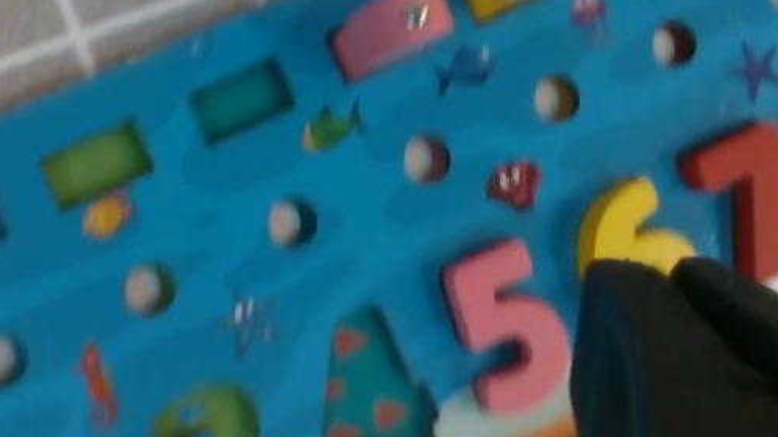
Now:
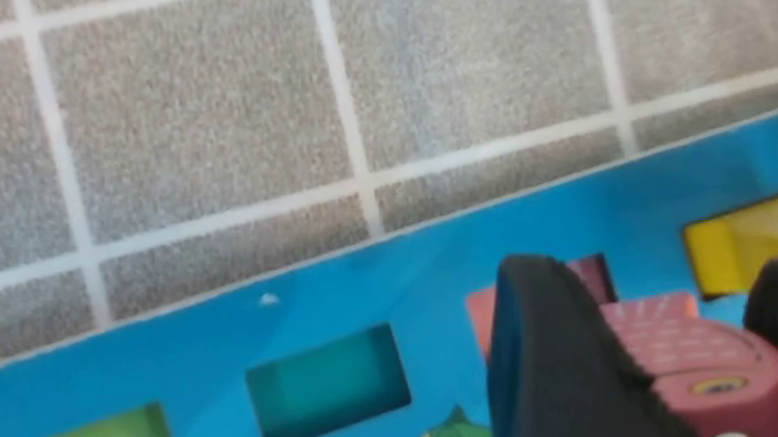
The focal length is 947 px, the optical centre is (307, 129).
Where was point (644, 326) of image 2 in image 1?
out of view
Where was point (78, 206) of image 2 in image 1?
[68, 4]
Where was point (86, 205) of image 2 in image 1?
[73, 3]
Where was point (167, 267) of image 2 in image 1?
[131, 37]
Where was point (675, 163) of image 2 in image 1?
out of view
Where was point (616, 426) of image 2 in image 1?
on the gripper
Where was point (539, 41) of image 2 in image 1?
out of view
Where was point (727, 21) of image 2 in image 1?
out of view
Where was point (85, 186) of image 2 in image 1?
out of view
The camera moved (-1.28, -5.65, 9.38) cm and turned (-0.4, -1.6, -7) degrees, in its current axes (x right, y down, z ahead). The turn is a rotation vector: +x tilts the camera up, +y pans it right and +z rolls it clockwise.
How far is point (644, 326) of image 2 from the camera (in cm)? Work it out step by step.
Match in image 1: out of view, so can't triangulate
Estimated depth ≈ 12.3 cm
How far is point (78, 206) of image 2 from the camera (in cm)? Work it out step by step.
Match in image 1: (68, 4)
Lens distortion: small
Corrected for the turn = (68, 4) rotated by (0.4, 1.6, 7) degrees = (113, -28)
Shift in y = -28 - 206 = -234 px
Pixels from centre = -28 - 129 = -157 px
Depth = (focal length * move down - pixels from centre * move ahead) / shift = (947 * (-5.65) - (-157) * 9.38) / (-234) = (-5350.55 - (-1472.66)) / (-234) = -3877.89 / (-234) = 16.6 cm
